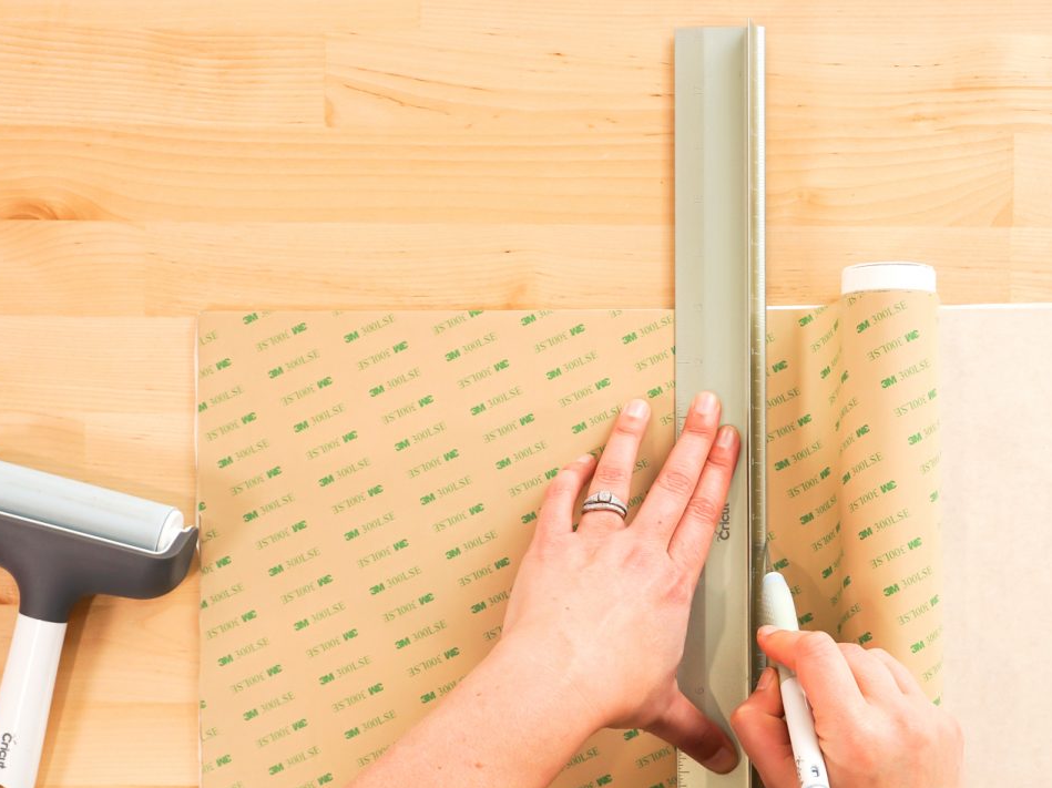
The direct distance between the white roll core located at column 888, row 276 and the brayer roller located at column 50, row 585 works out to 41 cm.
